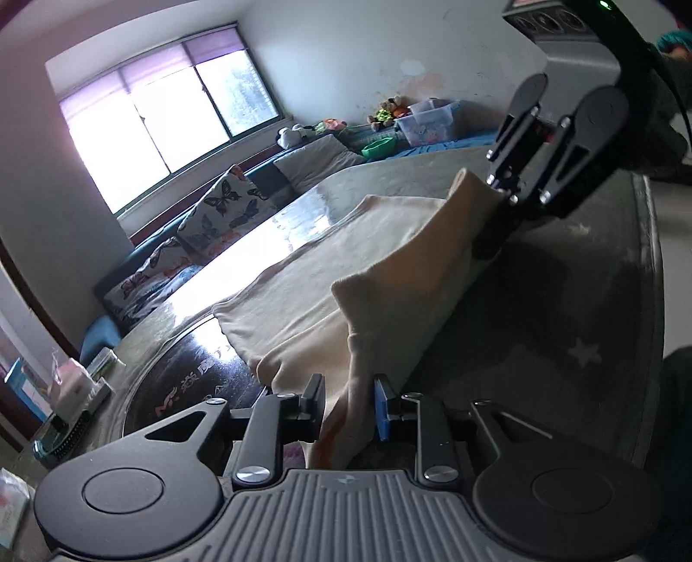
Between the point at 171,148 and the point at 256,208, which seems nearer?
the point at 256,208

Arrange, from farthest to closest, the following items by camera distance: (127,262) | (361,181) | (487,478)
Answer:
(127,262)
(361,181)
(487,478)

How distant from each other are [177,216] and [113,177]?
3.016 ft

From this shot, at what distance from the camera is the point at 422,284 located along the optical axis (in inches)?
7.13

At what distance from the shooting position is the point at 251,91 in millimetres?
2711

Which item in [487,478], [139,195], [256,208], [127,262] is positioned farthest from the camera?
[139,195]

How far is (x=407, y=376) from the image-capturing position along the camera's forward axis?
0.183m

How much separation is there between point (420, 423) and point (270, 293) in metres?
0.300

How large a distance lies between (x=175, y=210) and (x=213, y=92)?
142.1 centimetres

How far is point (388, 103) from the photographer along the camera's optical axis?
2.077 meters

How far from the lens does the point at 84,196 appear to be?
1.452 meters

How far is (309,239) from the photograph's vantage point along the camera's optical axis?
458mm

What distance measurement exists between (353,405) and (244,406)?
0.122 metres

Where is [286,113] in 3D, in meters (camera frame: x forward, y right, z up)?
(2.946, -0.649, 2.039)

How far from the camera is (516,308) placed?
194 mm

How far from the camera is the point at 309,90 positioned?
8.351 ft

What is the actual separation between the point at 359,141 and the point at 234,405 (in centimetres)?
263.5

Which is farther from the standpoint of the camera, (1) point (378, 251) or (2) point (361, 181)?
(2) point (361, 181)

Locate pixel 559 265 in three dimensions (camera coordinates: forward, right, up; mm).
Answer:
(205, 161, 30)

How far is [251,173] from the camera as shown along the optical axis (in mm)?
2111

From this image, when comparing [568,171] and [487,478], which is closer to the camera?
[487,478]

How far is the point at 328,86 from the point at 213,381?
2.935 metres

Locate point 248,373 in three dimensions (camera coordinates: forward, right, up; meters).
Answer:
(0.268, -0.087, -0.060)
